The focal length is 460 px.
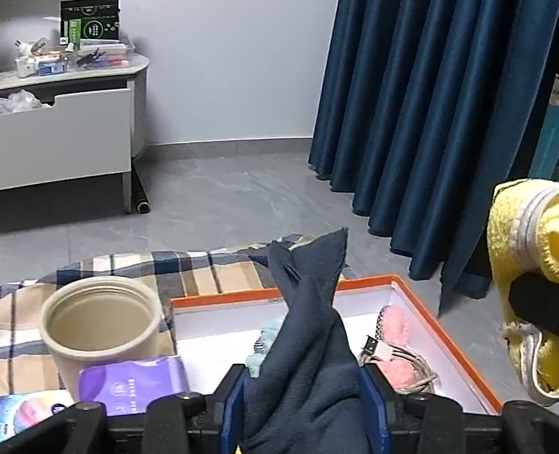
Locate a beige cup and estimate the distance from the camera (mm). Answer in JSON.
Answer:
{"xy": [100, 328], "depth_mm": 324}

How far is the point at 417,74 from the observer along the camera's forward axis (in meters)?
1.157

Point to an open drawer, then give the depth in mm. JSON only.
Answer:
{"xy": [26, 148], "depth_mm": 1028}

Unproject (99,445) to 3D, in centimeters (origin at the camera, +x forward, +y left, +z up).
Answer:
(8.1, 3.8, -4.4)

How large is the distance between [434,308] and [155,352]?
39.04 inches

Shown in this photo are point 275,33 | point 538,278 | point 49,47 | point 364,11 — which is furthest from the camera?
point 275,33

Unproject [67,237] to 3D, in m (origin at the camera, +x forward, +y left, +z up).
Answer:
(1.225, 0.618, -0.019)

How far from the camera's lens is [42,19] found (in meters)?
1.247

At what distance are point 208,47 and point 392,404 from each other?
1.643m

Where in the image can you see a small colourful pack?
(26, 414)

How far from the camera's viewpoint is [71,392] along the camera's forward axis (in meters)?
0.276

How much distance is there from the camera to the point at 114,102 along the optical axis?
3.535 feet

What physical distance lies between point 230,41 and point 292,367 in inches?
64.01

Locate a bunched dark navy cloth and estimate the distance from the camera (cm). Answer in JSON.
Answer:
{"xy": [309, 344], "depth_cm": 14.1}

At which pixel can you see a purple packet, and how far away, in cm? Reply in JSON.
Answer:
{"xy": [136, 380], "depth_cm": 24.9}

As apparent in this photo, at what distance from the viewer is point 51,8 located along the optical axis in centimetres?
124.2

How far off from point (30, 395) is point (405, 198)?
1128 mm

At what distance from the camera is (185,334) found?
41.1cm

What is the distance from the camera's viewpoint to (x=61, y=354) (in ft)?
0.825

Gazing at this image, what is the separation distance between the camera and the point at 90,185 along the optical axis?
4.883 feet

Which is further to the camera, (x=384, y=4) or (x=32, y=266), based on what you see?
(x=384, y=4)

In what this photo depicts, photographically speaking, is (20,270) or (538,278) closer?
(538,278)
